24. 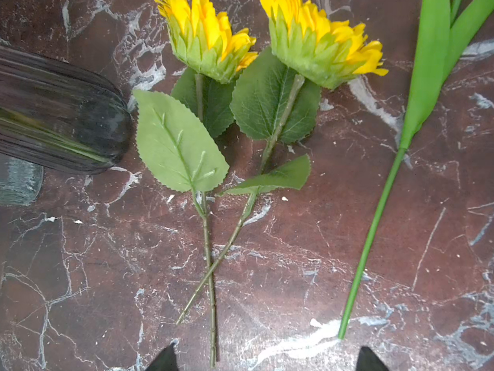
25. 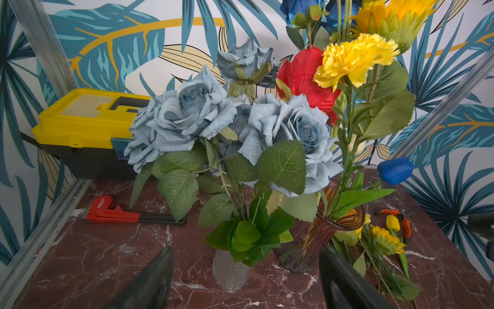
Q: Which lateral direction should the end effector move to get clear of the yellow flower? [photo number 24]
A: left
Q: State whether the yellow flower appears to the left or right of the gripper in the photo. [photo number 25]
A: right
